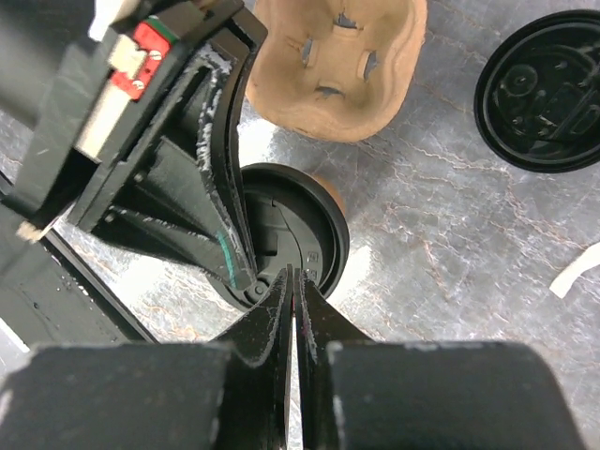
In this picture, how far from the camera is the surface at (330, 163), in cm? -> 27.7 centimeters.
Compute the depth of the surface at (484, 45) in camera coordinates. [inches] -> 9.2 inches.
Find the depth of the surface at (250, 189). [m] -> 0.182 meters.
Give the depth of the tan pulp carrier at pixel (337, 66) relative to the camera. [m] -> 0.258 meters.
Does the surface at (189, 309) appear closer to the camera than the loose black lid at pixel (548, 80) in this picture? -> No.
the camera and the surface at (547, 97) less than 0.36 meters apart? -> Yes.
